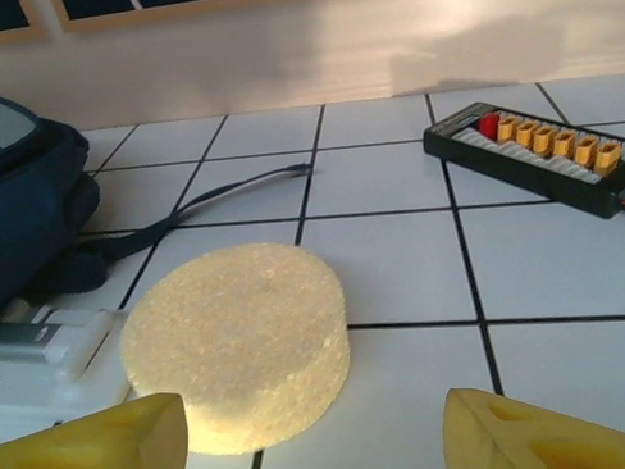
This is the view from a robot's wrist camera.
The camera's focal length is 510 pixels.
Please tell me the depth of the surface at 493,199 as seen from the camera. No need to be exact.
approximately 330 millimetres
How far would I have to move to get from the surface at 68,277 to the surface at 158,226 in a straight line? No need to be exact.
approximately 74 millimetres
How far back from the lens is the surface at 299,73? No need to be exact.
approximately 485 millimetres
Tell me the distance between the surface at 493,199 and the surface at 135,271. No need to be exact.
approximately 236 millimetres
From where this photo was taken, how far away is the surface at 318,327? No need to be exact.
approximately 214 millimetres
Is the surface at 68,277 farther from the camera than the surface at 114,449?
yes
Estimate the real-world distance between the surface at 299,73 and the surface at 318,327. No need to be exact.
approximately 333 millimetres
